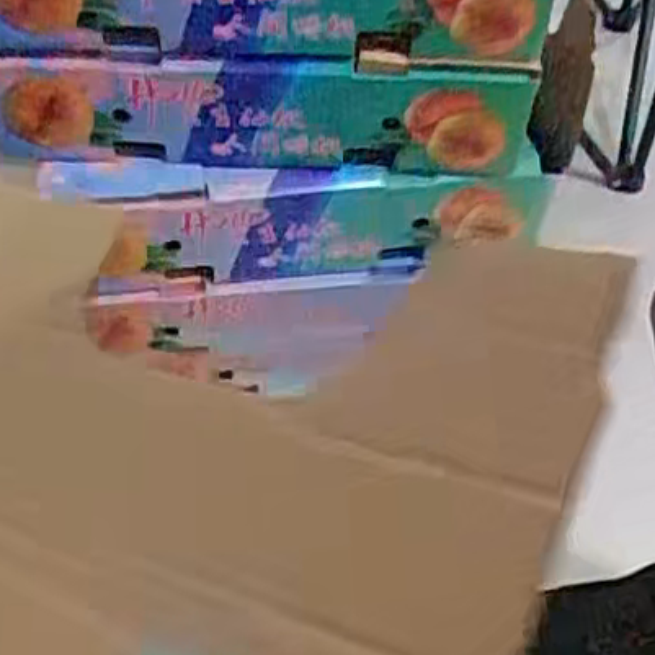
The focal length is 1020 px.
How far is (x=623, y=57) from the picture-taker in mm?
1213

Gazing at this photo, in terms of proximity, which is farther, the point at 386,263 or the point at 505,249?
the point at 386,263

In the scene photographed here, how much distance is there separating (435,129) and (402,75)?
55mm

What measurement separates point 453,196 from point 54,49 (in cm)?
31.7

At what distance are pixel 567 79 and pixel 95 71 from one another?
341 mm

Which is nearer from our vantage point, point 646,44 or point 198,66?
point 198,66

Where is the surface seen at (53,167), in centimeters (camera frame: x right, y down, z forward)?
(-21.0, -12.3, 76.9)

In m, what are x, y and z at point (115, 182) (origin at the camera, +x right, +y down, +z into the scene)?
(-0.166, -0.114, 0.790)

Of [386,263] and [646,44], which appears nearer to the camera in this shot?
[386,263]

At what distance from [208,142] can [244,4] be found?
12.2cm

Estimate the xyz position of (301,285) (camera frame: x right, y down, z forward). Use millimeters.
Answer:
(-22, -35, 841)

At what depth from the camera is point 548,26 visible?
27.35 inches

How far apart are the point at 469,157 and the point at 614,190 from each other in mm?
518

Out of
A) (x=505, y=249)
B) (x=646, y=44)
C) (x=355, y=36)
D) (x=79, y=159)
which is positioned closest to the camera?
(x=505, y=249)

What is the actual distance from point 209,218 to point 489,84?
0.231m

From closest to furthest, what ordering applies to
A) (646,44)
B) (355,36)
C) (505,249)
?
1. (505,249)
2. (355,36)
3. (646,44)

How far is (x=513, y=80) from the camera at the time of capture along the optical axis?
0.719 metres

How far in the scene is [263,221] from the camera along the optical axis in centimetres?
79.7

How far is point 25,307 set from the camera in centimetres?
81.6

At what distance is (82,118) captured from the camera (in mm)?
740

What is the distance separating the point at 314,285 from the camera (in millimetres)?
842

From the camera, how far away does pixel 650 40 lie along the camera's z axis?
1.194m

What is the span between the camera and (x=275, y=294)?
0.844 metres
